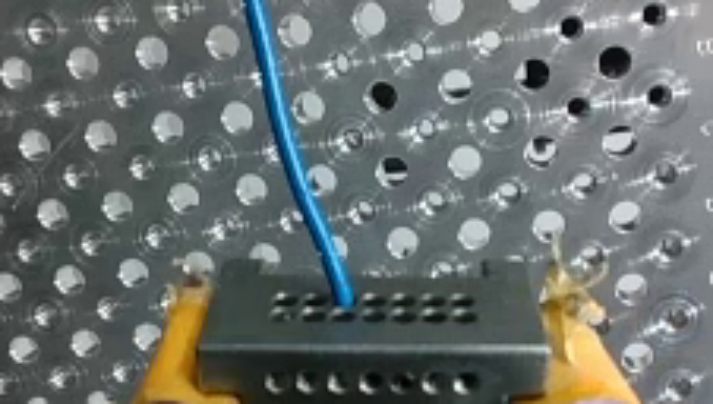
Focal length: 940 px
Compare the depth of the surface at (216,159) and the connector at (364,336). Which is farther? The surface at (216,159) is the more distant one.
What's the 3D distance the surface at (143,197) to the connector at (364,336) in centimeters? Looks like 16.9 centimeters.
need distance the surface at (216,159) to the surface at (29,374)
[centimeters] approx 9.3 centimeters
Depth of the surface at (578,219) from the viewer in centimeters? Maybe 25.2 centimeters.
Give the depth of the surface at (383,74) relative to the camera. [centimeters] Looks like 25.2 centimeters.
